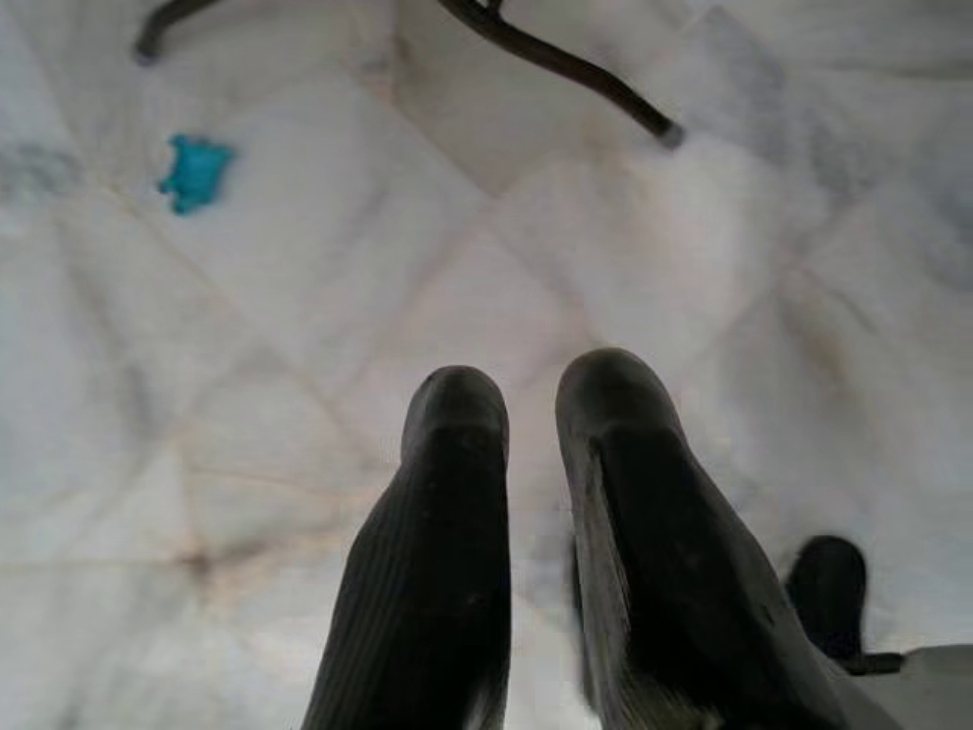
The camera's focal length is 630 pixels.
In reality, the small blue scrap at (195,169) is 6.9 cm wide.
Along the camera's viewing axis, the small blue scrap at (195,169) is 75.5 cm out.
